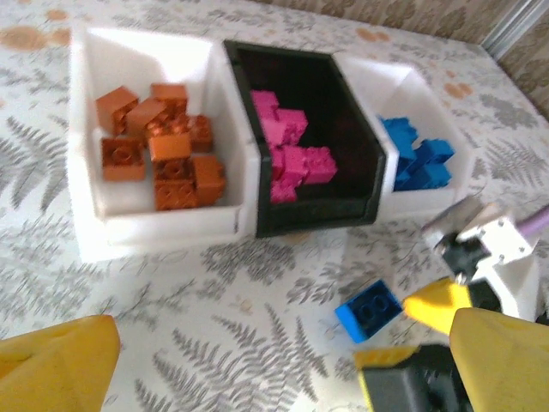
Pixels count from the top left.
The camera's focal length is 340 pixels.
Is the pink lego @ (283, 190) found to the left or right of the blue lego @ (374, 306) in this wrist-cam image?
[A] right
[B] left
[B] left
Horizontally in the photo, is the path from the blue lego @ (374, 306) to the orange-brown brick @ (113, 106) to the right or to the left?
[A] left
[B] right
[A] left
For the orange-brown brick @ (113, 106), the stationary target, which direction must the pink brick @ (319, 160) be moved horizontally in the image?
[A] left
[B] right
[A] left
Relative to the photo, should the orange-brown brick @ (113, 106) be pushed down or up so it arrives at the blue lego @ (374, 306)?
[A] down
[B] up
[A] down
